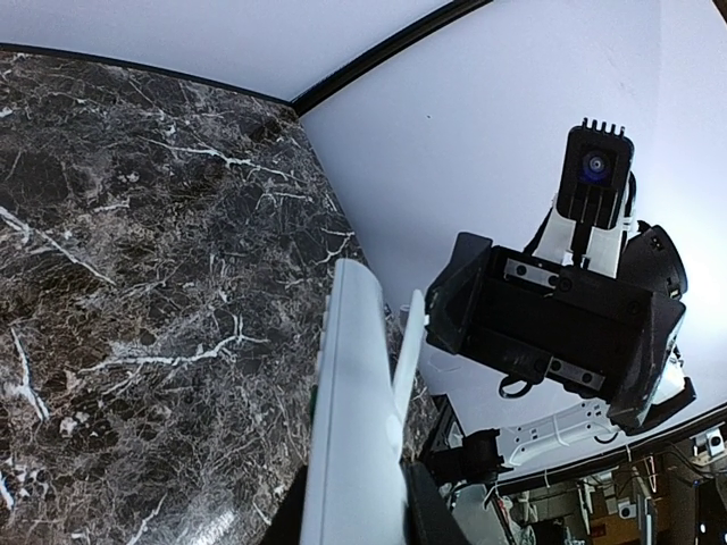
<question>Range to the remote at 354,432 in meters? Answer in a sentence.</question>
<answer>From the lens, the remote at 354,432 is about 0.074 metres away.</answer>
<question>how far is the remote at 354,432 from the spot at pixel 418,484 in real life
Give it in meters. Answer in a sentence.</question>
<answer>The 3D distance between the spot at pixel 418,484 and the remote at 354,432 comes to 0.021 metres.</answer>
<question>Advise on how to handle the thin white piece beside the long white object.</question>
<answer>Pinch it gently without bending it.</answer>
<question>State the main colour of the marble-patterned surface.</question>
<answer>The marble-patterned surface is dark brown with pale veins.</answer>
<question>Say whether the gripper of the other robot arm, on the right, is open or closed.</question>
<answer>The gripper on the right looks open, with its jaws spread apart.</answer>
